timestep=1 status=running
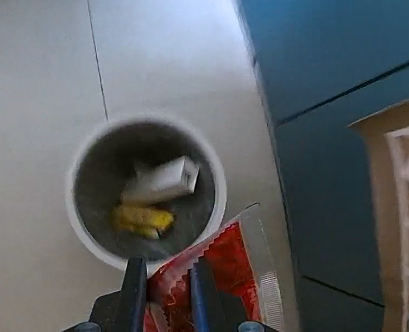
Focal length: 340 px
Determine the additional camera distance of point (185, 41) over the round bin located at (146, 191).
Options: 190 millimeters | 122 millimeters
190 millimeters

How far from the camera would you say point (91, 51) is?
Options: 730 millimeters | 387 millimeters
730 millimeters

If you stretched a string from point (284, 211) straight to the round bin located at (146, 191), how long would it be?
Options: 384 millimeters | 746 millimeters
384 millimeters

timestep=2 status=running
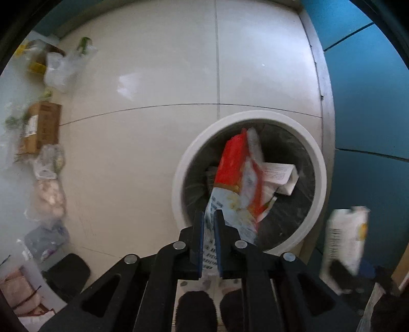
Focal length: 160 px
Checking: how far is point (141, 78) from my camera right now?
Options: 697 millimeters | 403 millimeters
403 millimeters

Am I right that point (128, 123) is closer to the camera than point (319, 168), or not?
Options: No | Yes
No

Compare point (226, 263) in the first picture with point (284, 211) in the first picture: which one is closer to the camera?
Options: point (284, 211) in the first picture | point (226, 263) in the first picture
point (226, 263) in the first picture

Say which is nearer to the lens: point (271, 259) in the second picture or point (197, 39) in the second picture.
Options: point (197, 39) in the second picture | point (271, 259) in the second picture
point (271, 259) in the second picture

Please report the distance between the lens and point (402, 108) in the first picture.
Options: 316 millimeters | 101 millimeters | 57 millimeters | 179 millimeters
316 millimeters

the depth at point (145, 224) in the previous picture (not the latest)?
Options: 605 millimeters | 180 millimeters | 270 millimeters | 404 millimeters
605 millimeters

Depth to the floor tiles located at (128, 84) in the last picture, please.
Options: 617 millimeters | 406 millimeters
406 millimeters

